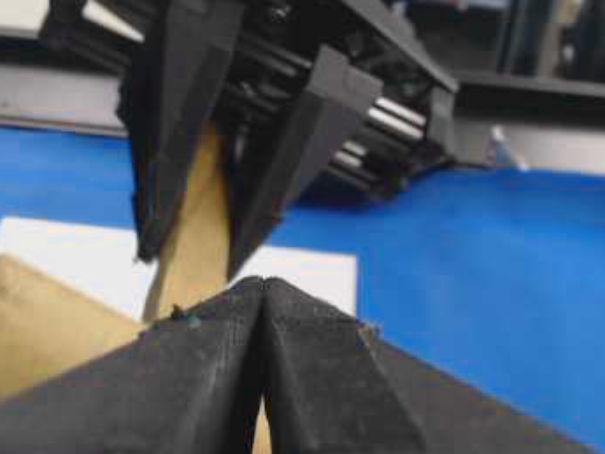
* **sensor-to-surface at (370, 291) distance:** 67.2 centimeters
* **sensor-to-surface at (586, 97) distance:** 93.1 centimeters
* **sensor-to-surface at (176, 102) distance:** 30.7 centimeters
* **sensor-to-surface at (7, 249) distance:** 66.5 centimeters
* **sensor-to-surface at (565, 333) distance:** 13.5 centimeters
